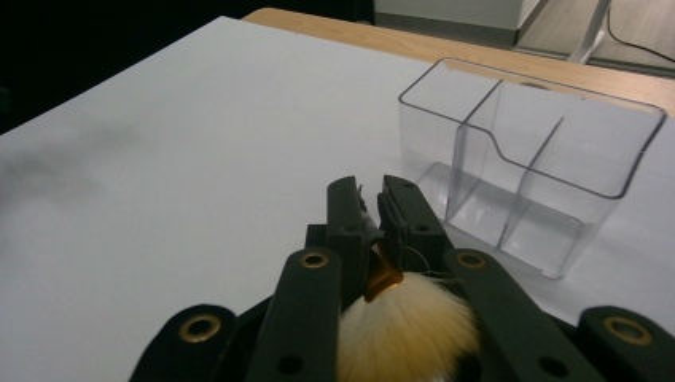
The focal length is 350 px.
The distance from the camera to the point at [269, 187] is 32.8 cm.
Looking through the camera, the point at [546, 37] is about 163.9 cm away.
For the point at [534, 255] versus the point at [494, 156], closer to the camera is the point at [494, 156].
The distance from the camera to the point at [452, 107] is 26.0 cm.
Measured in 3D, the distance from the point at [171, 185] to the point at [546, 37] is 188.6 cm.
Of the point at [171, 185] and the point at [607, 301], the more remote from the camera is the point at [171, 185].
